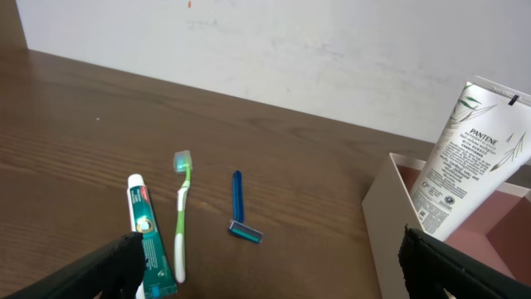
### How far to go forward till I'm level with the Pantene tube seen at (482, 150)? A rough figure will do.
Around 5in forward.

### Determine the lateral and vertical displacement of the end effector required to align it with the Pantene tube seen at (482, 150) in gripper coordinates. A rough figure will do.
The gripper should go 7in right and 1in down.

